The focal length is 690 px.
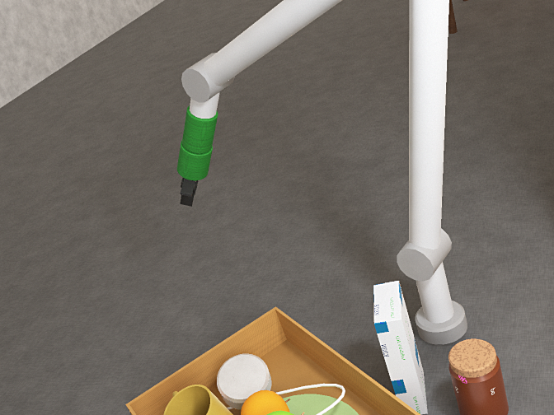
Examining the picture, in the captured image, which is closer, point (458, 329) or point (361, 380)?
point (361, 380)

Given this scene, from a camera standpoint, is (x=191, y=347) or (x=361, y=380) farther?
(x=191, y=347)

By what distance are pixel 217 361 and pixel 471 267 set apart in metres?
0.495

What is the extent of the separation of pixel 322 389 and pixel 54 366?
60.0 centimetres

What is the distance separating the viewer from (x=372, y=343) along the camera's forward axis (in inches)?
46.37

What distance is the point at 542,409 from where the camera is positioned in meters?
0.955

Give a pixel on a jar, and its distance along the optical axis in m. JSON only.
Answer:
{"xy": [477, 379], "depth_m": 0.913}

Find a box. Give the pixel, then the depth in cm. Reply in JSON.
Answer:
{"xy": [399, 345], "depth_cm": 95.1}

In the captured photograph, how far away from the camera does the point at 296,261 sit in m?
1.472

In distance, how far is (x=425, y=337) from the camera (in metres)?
1.129

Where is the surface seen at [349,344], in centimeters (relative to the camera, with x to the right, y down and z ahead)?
(12.6, 23.7, 119.3)

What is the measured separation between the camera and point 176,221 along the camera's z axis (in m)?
1.809

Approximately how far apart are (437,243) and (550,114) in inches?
32.80

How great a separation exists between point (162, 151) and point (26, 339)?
913 millimetres

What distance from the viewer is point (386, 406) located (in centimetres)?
99.6

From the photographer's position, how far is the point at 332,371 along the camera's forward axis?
1.122 metres

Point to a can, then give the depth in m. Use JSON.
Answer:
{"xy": [242, 379], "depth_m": 1.097}

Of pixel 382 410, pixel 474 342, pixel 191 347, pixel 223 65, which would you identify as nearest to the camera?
pixel 474 342

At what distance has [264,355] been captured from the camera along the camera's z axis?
1.234 m

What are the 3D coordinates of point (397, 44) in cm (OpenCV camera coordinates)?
(44.1, -59.5, 251.8)
